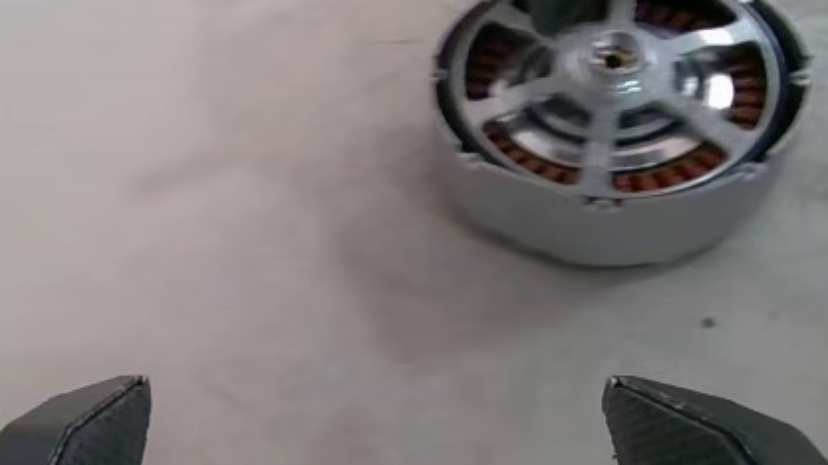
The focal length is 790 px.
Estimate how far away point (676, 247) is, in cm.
17.2
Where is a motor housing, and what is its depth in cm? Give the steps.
Location: (610, 203)
Edge pixels: (443, 134), (804, 97)
Span in pixels = √((804 - 443)² + (134 - 97)²) = 363 px
Physical span ≈ 7.3 cm
Depth = focal length × physical span / span in pixels = 790 × 7.3 / 363 = 15.9 cm
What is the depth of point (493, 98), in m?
0.17
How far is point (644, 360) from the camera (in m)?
0.17
